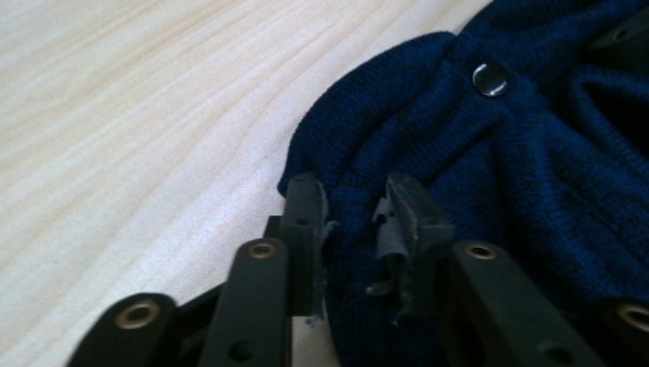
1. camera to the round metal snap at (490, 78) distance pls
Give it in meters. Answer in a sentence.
Measured from the camera, the round metal snap at (490, 78) is 0.097 m away.
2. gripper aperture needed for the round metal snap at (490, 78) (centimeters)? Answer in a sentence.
Side to side, the width of the round metal snap at (490, 78) is about 1.0 cm.
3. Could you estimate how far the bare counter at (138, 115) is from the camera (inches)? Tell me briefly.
The bare counter at (138, 115) sits 5.2 in from the camera.
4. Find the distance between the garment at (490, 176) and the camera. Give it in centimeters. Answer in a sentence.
Seen from the camera, the garment at (490, 176) lies at a depth of 8.8 cm.
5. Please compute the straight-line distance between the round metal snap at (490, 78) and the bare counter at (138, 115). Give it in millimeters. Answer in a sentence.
The actual distance between the round metal snap at (490, 78) and the bare counter at (138, 115) is close to 128 mm.
